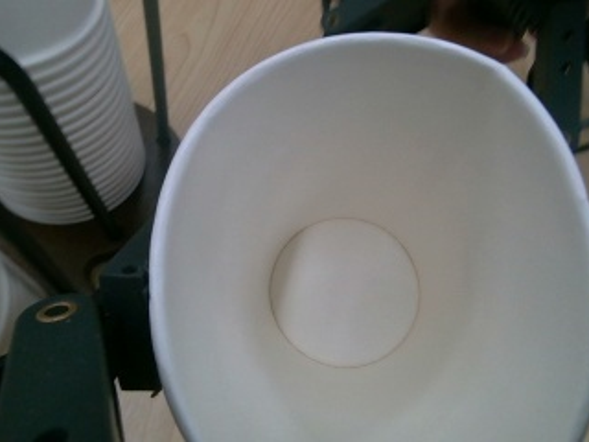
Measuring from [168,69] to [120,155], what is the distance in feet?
0.386

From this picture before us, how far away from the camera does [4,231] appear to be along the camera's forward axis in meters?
0.121

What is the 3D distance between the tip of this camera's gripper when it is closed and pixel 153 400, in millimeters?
125

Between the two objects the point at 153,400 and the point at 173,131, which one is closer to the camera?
the point at 153,400

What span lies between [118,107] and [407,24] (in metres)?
0.127

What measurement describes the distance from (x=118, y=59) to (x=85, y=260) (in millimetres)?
95

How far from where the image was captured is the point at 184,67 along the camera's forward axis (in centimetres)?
28.5

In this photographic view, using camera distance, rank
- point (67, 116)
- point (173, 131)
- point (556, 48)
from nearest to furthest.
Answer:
point (556, 48) → point (67, 116) → point (173, 131)

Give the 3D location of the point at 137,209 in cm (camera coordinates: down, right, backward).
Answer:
(-0.6, -8.3, -21.2)

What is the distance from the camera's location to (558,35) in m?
0.130

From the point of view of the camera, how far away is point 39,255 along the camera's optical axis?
0.458 feet

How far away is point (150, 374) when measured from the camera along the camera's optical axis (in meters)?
0.076

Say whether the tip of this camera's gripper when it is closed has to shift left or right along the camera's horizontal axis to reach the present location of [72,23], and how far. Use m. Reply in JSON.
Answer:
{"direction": "left", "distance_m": 0.085}

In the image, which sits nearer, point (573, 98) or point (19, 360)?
point (19, 360)

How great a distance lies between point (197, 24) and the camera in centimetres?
30.9

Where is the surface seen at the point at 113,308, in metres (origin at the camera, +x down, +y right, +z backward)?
(0.015, -0.032, -0.070)

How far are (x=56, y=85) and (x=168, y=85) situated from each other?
0.142 metres

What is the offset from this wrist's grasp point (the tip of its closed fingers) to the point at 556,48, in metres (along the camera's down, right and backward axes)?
(-0.064, 0.076, -0.017)

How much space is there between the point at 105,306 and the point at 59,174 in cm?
12.5

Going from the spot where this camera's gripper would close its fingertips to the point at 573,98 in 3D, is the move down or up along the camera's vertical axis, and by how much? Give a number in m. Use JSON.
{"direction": "up", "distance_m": 0.048}

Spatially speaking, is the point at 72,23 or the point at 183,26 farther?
the point at 183,26

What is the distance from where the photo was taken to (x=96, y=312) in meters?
0.067

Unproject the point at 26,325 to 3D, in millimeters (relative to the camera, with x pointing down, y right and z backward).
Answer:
(16, -42, -63)

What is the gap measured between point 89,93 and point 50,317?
0.117 meters

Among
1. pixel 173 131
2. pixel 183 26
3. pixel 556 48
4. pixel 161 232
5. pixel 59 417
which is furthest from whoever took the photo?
pixel 183 26

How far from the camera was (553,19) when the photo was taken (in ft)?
0.427

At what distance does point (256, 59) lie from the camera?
29.9 cm
